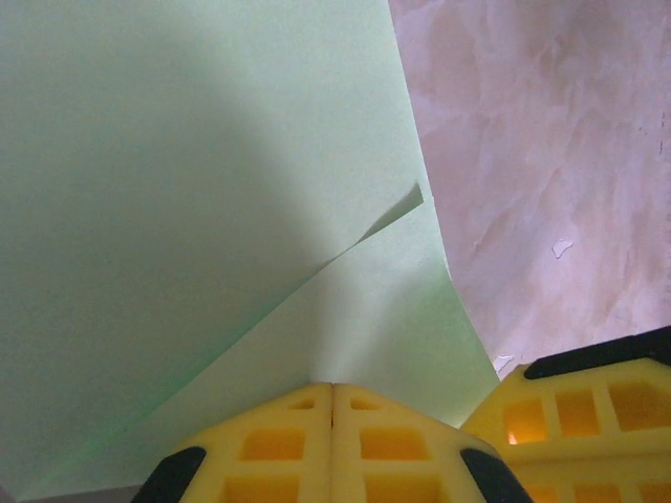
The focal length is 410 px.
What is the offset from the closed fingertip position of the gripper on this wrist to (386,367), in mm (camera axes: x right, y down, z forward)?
(14, -6, 10)

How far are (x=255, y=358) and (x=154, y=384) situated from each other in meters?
0.019

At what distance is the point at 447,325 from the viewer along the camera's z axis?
0.387ft

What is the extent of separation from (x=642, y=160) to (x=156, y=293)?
0.229m

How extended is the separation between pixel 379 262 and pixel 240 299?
3.6 centimetres

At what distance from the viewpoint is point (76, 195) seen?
0.200 feet

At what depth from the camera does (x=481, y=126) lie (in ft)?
0.389

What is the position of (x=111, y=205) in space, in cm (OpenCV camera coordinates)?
(-3.4, -0.8, 6.4)

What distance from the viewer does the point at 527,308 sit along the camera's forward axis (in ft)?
0.485

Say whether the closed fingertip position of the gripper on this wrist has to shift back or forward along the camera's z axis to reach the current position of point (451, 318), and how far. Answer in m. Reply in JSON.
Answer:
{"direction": "forward", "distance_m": 0.025}

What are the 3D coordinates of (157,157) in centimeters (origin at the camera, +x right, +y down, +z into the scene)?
(-2.8, -1.6, 6.7)

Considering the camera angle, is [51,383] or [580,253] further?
[580,253]

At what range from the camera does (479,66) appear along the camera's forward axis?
11.5 cm

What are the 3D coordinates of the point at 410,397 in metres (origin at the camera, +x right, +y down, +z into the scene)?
(0.022, 0.039, 0.112)

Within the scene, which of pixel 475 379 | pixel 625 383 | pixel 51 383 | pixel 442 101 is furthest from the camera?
pixel 475 379

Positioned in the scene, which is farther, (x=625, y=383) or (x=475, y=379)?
(x=475, y=379)

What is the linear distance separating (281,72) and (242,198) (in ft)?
0.083

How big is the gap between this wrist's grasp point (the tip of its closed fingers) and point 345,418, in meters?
0.021

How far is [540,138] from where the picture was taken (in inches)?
5.47

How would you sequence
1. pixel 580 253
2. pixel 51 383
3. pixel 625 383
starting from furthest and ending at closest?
pixel 580 253 > pixel 625 383 > pixel 51 383

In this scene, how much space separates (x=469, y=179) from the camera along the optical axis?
0.387 ft

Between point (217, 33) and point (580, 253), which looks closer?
point (217, 33)

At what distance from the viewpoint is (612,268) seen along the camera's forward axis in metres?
0.193

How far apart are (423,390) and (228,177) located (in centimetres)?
7.9

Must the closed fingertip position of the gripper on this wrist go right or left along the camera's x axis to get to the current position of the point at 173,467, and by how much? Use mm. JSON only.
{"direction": "left", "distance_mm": 23}

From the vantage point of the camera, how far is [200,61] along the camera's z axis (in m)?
0.070

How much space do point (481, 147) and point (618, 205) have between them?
0.111 m
